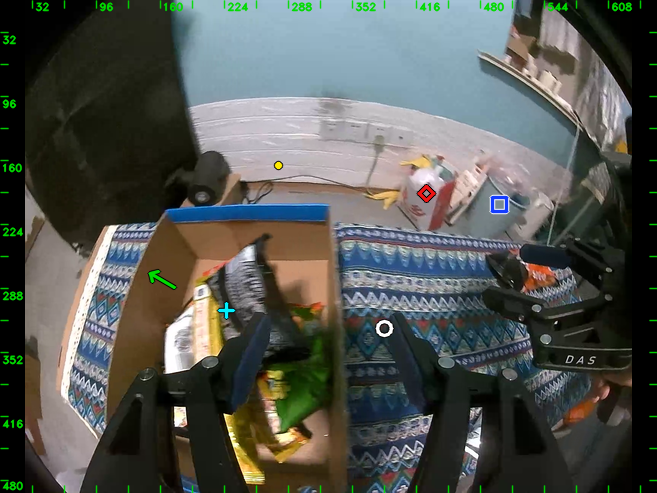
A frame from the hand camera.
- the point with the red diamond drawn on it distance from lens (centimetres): 71
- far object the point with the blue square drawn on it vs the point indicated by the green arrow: point with the blue square drawn on it
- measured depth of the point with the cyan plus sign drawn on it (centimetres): 18
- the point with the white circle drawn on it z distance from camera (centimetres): 28
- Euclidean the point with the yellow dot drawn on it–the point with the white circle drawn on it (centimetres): 81
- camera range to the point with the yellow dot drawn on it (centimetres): 89
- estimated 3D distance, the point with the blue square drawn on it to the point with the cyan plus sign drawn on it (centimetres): 97
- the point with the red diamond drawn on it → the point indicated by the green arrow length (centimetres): 77
